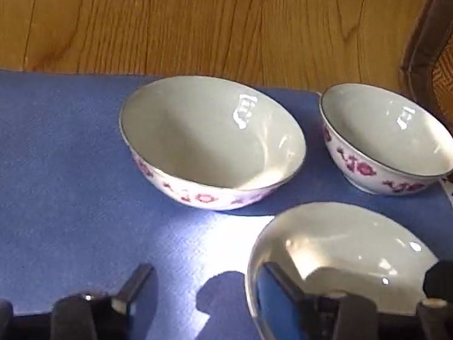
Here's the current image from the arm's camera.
The breadth of the bowl at x=211, y=142 is about 89 mm.
